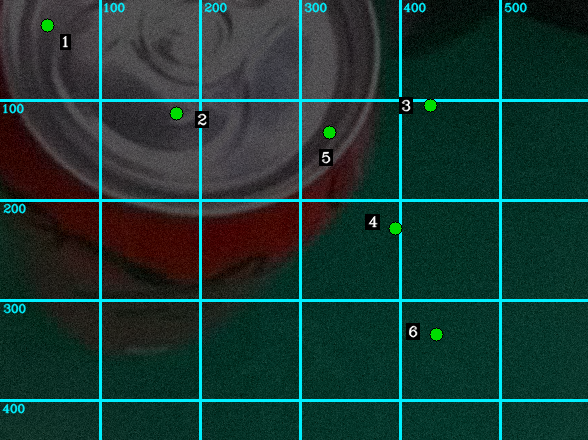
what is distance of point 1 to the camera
10.8 cm
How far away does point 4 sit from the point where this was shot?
24.8 cm
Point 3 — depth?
26.0 cm
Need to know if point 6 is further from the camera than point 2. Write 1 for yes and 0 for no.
1
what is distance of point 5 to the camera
11.1 cm
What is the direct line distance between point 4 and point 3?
3.9 cm
